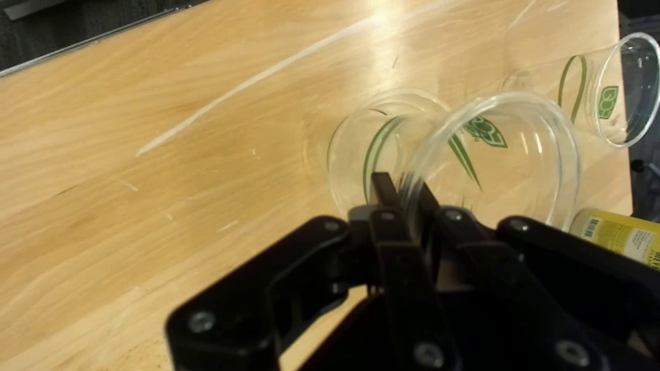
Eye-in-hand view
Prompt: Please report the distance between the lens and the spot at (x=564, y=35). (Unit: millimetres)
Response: approximately 417 mm

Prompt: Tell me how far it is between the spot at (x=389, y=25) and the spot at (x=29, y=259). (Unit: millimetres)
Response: approximately 321 mm

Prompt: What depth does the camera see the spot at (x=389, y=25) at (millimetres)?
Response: approximately 328 mm

